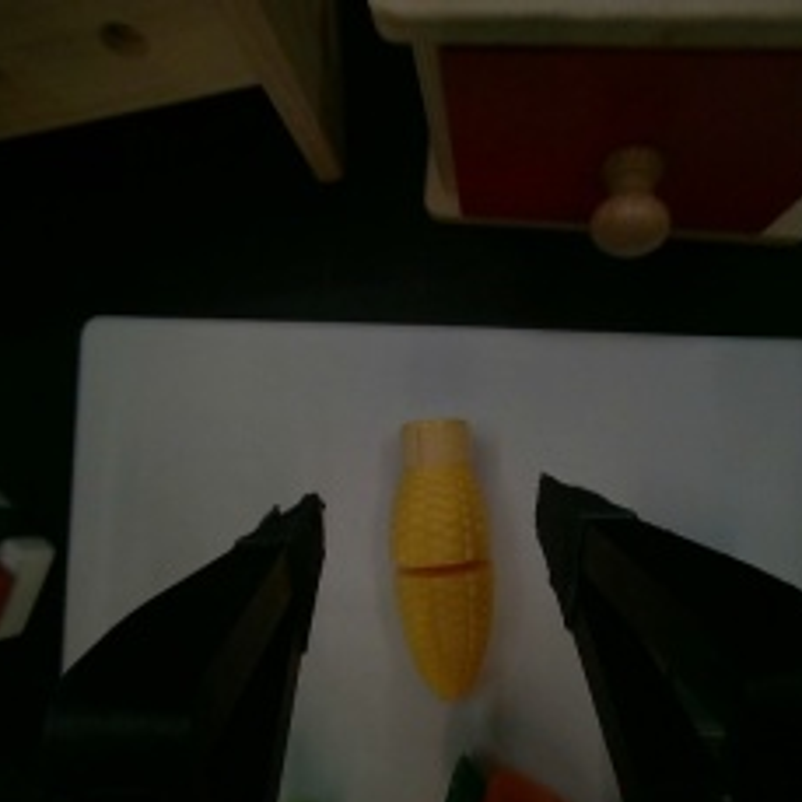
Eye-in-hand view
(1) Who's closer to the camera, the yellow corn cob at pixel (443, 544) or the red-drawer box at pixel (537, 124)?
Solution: the red-drawer box
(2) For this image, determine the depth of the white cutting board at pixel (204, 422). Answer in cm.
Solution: 25.6 centimetres
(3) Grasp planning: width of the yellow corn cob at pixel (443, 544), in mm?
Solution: 34 millimetres
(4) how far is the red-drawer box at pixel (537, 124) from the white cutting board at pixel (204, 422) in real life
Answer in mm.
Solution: 173 millimetres
